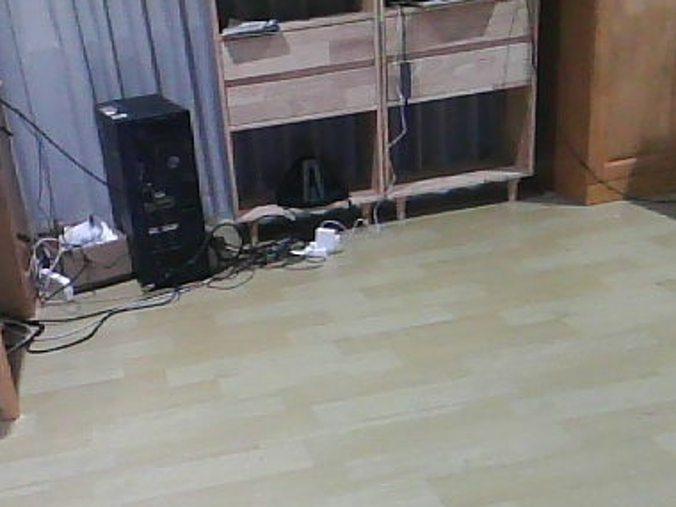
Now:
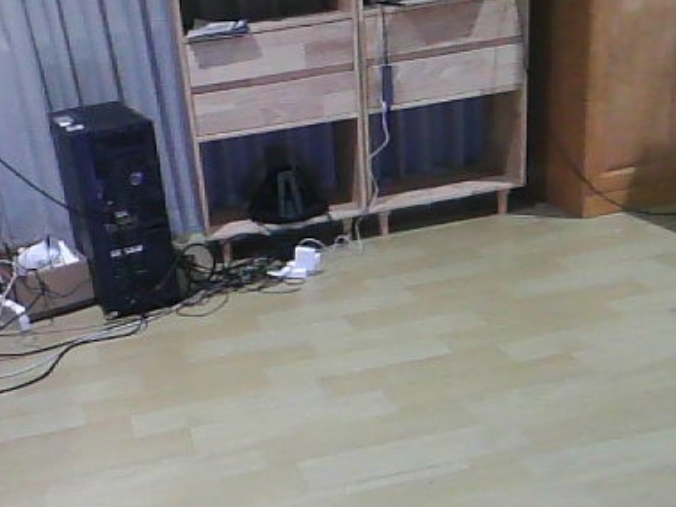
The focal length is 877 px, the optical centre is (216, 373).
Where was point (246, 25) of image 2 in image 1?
[276, 25]
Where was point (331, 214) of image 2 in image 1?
[351, 199]
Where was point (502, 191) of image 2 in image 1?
[512, 180]
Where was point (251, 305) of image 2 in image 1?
[275, 279]
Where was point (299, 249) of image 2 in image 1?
[320, 231]
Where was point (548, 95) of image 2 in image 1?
[556, 90]
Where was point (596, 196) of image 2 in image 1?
[599, 185]
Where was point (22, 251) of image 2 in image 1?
[67, 230]
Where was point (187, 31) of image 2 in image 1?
[222, 29]
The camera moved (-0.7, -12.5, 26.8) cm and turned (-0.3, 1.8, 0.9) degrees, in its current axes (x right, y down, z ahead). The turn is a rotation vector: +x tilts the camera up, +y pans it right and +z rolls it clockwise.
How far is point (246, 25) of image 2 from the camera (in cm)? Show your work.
Same point in image 1: (276, 25)
Lens distortion: small
Without the rotation = (276, 25) rotated by (0.3, -1.8, -0.9) degrees = (243, 20)
Disparity in y = 20 - 25 = -5 px, too small to triangulate
Estimated depth ~ 280.9 cm
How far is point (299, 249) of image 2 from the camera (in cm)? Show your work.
Same point in image 1: (320, 231)
Lens distortion: small
Without the rotation = (320, 231) rotated by (0.3, -1.8, -0.9) degrees = (290, 225)
Disparity in y = 225 - 249 = -24 px
Pixels from centre = 225 - 373 = -148 px
Depth = (focal length * move down - pixels from centre * move ahead) / disparity = (877 * (-12.5) - (-148) * 26.8) / (-24) = (-10962.5 - (-3966.4)) / (-24) = -6996.1 / (-24) = 291.5 cm
